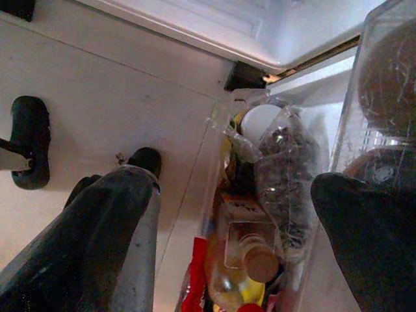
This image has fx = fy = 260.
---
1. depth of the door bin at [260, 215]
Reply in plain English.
From the lens, the door bin at [260, 215] is about 32.4 centimetres away.
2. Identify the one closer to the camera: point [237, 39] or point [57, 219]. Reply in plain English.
Measured from the camera, the closer of point [237, 39] and point [57, 219] is point [57, 219].
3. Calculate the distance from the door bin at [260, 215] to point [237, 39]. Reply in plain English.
The straight-line distance between the door bin at [260, 215] and point [237, 39] is 33.5 centimetres.
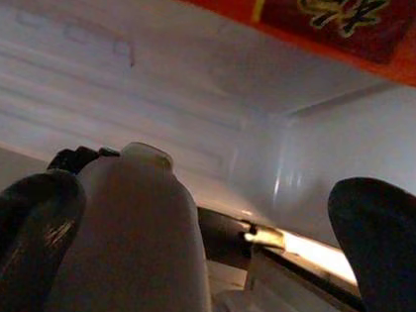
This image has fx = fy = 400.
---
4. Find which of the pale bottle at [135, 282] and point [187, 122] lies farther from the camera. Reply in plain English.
Seen from the camera, of the pale bottle at [135, 282] and point [187, 122] the further one is point [187, 122].
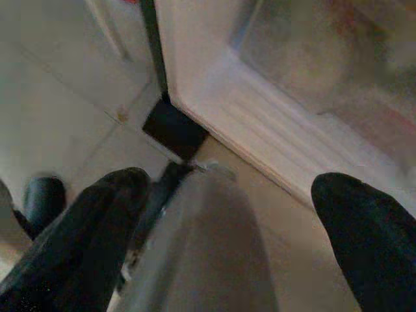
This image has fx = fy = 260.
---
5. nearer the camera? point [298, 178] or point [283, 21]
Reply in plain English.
Comparing point [298, 178] with point [283, 21], the nearer to the camera is point [283, 21].
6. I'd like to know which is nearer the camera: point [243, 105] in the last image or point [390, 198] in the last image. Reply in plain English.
Of point [243, 105] in the last image and point [390, 198] in the last image, the lower depth value goes to point [390, 198] in the last image.
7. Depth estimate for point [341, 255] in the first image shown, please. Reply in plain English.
Relative to the camera, point [341, 255] in the first image shown sits at a depth of 7.9 centimetres.
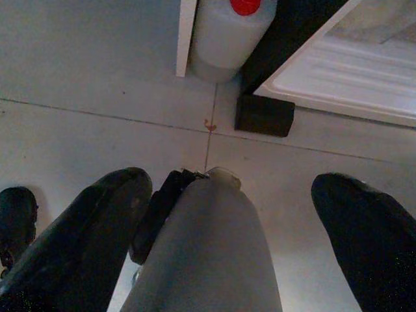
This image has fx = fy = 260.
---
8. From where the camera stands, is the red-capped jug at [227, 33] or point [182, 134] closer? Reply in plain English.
Comparing how far the red-capped jug at [227, 33] and point [182, 134] are from the camera, the nearer is the red-capped jug at [227, 33].
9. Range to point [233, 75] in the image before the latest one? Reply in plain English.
The scene depth at point [233, 75] in the image before the latest one is 37.7 centimetres.
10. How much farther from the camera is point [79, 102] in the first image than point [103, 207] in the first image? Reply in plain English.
Relative to point [103, 207] in the first image, point [79, 102] in the first image is further back by 50.4 centimetres.
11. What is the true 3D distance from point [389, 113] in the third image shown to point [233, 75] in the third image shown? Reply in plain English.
The 3D distance between point [389, 113] in the third image shown and point [233, 75] in the third image shown comes to 21.3 centimetres.
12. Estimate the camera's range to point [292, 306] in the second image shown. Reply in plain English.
From where the picture was taken, point [292, 306] in the second image shown is about 38.2 centimetres away.
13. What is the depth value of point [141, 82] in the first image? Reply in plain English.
Point [141, 82] in the first image sits 57.5 centimetres from the camera.
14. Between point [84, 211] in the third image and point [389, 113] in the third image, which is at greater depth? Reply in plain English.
Between point [84, 211] in the third image and point [389, 113] in the third image, the greater distance from the camera belongs to point [389, 113] in the third image.
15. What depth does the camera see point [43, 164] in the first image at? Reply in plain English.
By my estimate, point [43, 164] in the first image is 57.9 centimetres from the camera.
